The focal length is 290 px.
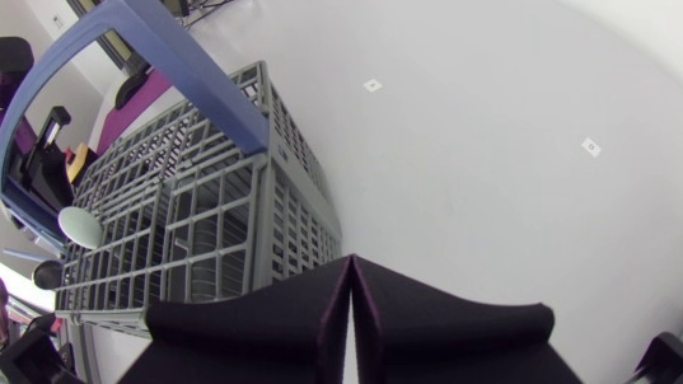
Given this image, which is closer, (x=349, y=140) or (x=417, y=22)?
(x=349, y=140)

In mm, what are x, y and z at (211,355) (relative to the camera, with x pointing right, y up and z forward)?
(-22, -27, 39)

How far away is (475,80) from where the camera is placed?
0.262m

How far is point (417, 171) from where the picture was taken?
0.758ft

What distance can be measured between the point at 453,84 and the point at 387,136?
95mm

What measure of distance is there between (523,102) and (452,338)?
0.900 ft

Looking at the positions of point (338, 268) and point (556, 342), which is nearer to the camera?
point (338, 268)

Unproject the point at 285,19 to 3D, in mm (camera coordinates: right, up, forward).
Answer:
(-111, 330, 479)

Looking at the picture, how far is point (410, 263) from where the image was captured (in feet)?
0.644

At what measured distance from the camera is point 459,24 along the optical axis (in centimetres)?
32.0

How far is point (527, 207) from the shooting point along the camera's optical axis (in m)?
0.185

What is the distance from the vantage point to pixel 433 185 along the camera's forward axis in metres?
0.221

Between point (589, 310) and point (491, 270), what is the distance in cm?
8.6

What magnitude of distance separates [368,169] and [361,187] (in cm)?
1.8

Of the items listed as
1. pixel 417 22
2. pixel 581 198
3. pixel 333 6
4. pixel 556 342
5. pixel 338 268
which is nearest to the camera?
pixel 338 268

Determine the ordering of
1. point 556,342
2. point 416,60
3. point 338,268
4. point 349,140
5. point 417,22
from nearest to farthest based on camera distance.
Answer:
point 338,268, point 556,342, point 349,140, point 416,60, point 417,22

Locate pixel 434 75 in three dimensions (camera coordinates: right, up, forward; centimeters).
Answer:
(9.9, 12.5, 28.2)

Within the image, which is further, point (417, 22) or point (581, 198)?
point (417, 22)

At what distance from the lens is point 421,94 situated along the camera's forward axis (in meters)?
0.272

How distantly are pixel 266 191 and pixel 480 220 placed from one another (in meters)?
0.151

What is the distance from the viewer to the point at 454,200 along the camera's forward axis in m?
0.209

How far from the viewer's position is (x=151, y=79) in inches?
22.99
